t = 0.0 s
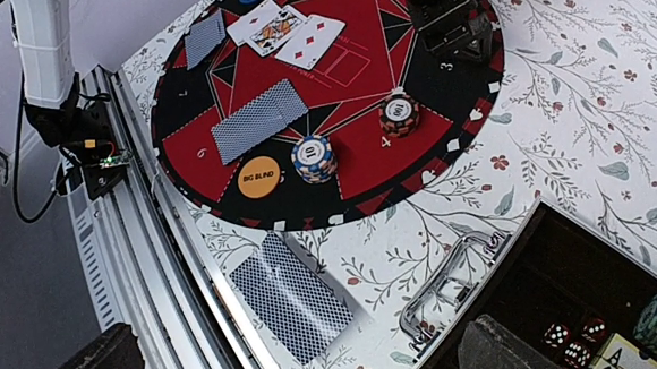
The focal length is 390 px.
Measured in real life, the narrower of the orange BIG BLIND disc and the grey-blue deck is the orange BIG BLIND disc.
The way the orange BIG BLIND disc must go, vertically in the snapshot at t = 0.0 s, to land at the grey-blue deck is down.
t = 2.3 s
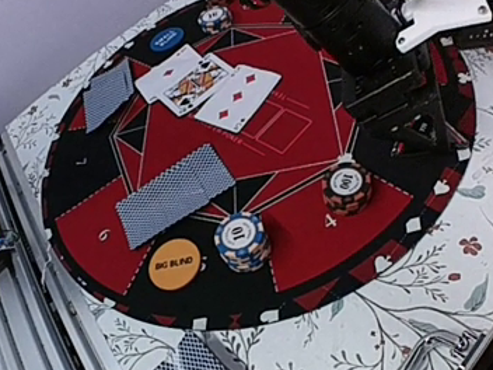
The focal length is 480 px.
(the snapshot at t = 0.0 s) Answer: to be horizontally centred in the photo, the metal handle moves left.
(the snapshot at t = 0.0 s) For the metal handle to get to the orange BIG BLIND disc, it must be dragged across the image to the left.
